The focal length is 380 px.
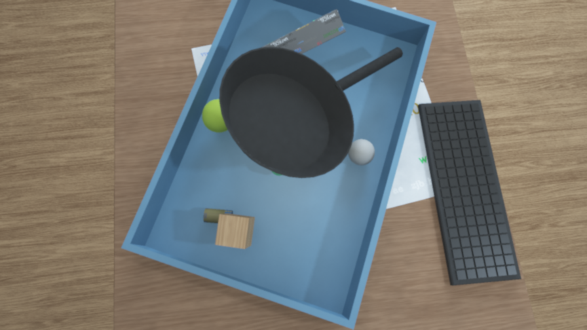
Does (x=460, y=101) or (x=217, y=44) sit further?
(x=460, y=101)

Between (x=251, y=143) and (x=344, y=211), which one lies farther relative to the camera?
(x=344, y=211)

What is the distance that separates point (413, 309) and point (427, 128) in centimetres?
34.9

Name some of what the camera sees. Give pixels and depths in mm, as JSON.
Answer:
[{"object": "battery", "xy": [213, 215], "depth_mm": 691}, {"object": "cube", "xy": [234, 230], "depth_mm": 636}, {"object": "pan", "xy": [291, 110], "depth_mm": 672}, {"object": "keyboard", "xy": [467, 194], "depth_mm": 731}]

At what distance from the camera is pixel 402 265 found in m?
0.71

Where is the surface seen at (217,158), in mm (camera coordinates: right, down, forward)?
(-149, -13, 746)

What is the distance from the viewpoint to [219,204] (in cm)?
72.2

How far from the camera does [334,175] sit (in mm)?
745

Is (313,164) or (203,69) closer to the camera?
(313,164)

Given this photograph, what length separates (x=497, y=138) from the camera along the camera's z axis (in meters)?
1.66

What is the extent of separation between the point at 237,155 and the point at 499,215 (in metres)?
0.52

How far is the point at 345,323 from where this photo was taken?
1.999 feet

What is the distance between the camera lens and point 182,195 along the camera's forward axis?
28.51 inches

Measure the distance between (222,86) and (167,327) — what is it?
42.7 centimetres

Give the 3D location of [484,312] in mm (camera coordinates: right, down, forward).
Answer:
(348, 269, 693)

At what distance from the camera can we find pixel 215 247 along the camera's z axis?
0.70 m

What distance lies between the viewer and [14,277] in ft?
4.73

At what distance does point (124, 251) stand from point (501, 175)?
4.971ft
